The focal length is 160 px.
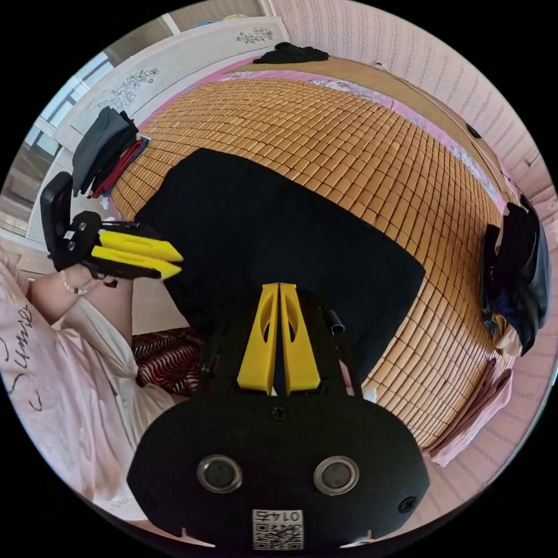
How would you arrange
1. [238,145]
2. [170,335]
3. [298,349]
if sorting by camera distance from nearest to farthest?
[298,349]
[238,145]
[170,335]

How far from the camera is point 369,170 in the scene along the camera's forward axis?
0.842 ft

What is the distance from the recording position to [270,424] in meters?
0.041

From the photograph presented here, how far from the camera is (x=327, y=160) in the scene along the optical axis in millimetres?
270

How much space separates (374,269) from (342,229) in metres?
0.081

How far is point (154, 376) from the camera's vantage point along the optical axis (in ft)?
0.875

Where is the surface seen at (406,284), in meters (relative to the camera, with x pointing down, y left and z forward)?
(-0.001, -0.204, 0.220)

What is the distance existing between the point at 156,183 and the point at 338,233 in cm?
45.9

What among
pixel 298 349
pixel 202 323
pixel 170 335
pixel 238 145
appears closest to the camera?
pixel 298 349

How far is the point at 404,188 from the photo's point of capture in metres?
0.246

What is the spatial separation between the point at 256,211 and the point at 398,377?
0.374m

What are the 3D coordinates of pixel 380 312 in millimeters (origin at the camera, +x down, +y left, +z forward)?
(41, -152, 222)

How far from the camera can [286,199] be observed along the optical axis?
257 millimetres

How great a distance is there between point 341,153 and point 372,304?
31.3cm

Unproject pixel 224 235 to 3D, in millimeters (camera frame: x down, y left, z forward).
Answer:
(-85, 97, 258)

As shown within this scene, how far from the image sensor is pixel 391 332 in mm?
217

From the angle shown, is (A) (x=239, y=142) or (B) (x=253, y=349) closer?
(B) (x=253, y=349)

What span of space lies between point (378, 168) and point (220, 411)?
42.2cm

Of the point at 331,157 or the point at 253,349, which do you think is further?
the point at 331,157

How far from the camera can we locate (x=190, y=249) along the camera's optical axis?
0.258m

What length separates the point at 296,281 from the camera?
0.788ft

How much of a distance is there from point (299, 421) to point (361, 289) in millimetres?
223

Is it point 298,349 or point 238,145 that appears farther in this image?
point 238,145
